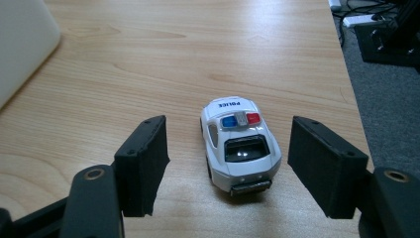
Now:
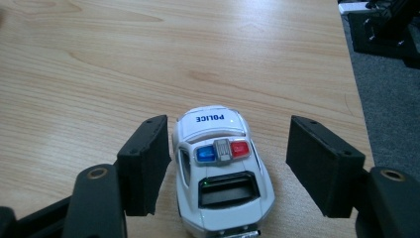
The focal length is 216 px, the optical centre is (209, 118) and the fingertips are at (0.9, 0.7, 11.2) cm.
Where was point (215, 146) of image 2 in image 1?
[235, 116]
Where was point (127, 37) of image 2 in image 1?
[158, 50]
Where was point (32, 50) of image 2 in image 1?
[85, 63]
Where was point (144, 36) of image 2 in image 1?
[171, 49]
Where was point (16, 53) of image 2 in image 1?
[73, 66]
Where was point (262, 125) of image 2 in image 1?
[270, 112]
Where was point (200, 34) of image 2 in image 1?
[216, 45]
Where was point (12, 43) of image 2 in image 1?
[70, 59]
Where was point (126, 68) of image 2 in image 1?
[159, 74]
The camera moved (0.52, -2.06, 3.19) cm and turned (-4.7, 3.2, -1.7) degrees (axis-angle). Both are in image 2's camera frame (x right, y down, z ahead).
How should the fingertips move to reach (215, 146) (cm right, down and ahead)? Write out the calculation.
Same point in image 1: (235, 116)
Lens distortion: small
Corrected for the turn = (235, 116) rotated by (4.7, -3.2, 1.7) degrees = (223, 99)
Shift in y = 99 - 146 = -47 px
Pixels from centre = 99 - 118 = -19 px
Depth = (focal length * move down - pixels from centre * move ahead) / shift = (216 * (-2.06) - (-19) * 3.19) / (-47) = (-444.96 - (-60.61)) / (-47) = -384.35 / (-47) = 8.2 cm
Right of the camera = (x - centre x) * depth / focal length = (215 - 209) * 8.2 / 216 = 0.2 cm
Down from the camera = (y - centre y) * depth / focal length = (146 - 118) * 8.2 / 216 = 1.1 cm
Offset = (right, down, depth) - fingertips = (0.2, 1.1, 8.2) - (0.9, 0.7, 11.2) = (-0.7, 0.4, -3.0) cm
Between the fingers? maybe
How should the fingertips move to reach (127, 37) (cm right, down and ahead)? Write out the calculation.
Same point in image 1: (158, 50)
Lens distortion: small
Corrected for the turn = (158, 50) rotated by (4.7, -3.2, 1.7) degrees = (146, 27)
Shift in x = 146 - 127 = 19 px
Pixels from centre = 146 - 209 = -63 px
Depth = (focal length * move right - pixels from centre * move ahead) / shift = (216 * 0.52 - (-63) * 3.19) / 19 = (112.32 - (-200.97)) / 19 = 313.29 / 19 = 16.5 cm
Right of the camera = (x - centre x) * depth / focal length = (127 - 209) * 16.5 / 216 = -6.3 cm
Down from the camera = (y - centre y) * depth / focal length = (37 - 118) * 16.5 / 216 = -6.2 cm
Offset = (right, down, depth) - fingertips = (-6.3, -6.2, 16.5) - (0.9, 0.7, 11.2) = (-7.2, -6.9, 5.3) cm
Between the fingers? no
